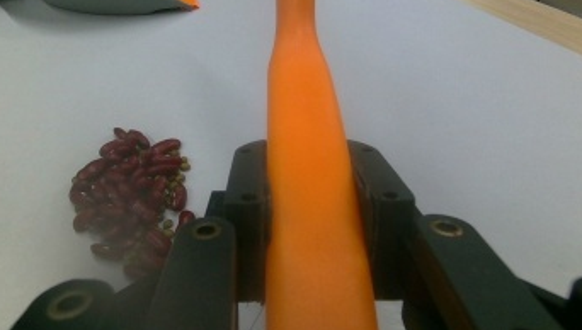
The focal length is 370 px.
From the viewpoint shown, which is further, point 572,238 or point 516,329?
point 572,238

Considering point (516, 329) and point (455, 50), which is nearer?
point (516, 329)

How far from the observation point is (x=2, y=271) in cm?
15.4

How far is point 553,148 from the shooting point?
0.215 meters

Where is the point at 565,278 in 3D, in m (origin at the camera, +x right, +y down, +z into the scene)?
(0.118, 0.049, 0.168)

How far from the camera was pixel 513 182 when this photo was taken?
7.83 inches

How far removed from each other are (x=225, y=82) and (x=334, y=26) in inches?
4.13

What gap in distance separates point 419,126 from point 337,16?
128mm

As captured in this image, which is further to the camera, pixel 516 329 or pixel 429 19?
pixel 429 19

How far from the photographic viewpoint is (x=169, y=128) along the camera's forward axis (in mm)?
210

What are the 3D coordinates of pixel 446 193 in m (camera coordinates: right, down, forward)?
(0.078, 0.014, 0.193)

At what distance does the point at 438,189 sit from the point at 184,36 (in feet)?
0.669

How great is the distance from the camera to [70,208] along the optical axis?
17.4 centimetres

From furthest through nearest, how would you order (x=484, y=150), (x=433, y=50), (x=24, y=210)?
(x=433, y=50) → (x=484, y=150) → (x=24, y=210)

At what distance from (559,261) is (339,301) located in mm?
152

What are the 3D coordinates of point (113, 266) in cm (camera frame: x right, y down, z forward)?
(-7.7, 4.4, 15.8)

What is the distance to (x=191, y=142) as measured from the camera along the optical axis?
0.205 m

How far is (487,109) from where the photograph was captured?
0.234 metres

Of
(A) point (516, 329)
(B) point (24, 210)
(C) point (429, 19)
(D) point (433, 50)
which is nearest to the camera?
(A) point (516, 329)

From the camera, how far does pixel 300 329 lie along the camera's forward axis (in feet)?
0.221

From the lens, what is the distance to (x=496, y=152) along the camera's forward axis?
0.212m

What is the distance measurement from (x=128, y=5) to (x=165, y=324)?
0.300 m

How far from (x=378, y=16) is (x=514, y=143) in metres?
0.147
